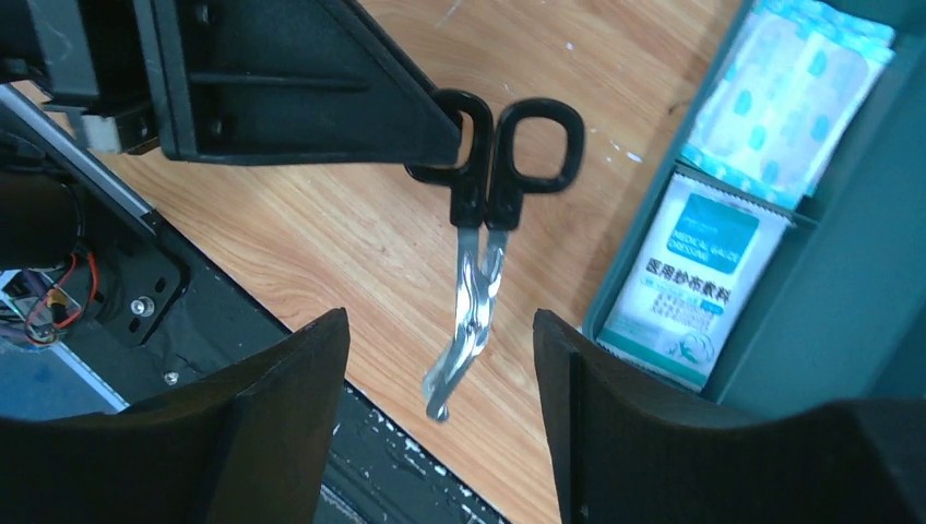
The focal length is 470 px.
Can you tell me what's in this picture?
A black gripper holds a pair of black-handled scissors above a wood-grain surface, beside a teal box containing packaged medical gauze and another wrapped packet, with the dark jaws of the camera's own gripper in the foreground.
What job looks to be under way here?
Scissors seem to be being handled or passed between two grippers beside a box of medical supplies.
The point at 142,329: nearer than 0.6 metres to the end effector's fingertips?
Yes.
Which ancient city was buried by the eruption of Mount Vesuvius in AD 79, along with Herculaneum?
Pompeii was buried by that eruption.
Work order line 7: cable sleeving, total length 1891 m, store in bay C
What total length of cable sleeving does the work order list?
1891 m
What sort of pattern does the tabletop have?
Light brown wood grain
